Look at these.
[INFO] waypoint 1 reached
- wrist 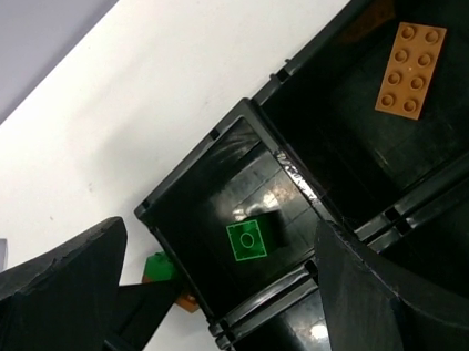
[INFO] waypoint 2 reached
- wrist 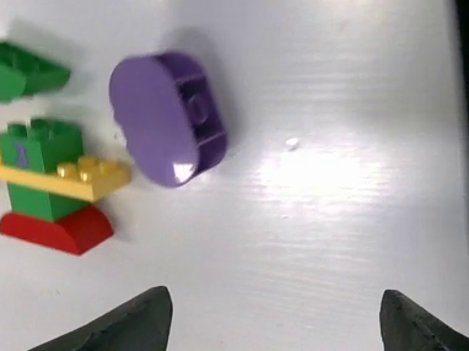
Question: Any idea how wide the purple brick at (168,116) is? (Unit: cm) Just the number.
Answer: 4.8

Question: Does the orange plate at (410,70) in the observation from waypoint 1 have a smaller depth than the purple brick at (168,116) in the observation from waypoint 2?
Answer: No.

